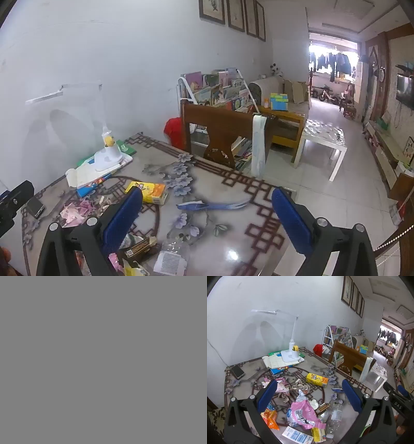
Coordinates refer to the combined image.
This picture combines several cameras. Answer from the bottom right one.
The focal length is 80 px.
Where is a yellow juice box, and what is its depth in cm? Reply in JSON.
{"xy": [317, 380], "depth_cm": 47.1}
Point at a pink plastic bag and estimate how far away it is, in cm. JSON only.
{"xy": [302, 413], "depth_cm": 22.7}
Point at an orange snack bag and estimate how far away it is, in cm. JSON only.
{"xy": [270, 418], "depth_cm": 21.8}
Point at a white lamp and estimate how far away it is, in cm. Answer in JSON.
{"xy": [291, 353], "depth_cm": 64.2}
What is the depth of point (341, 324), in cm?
140.0
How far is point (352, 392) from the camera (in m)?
0.081
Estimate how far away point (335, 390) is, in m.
0.447
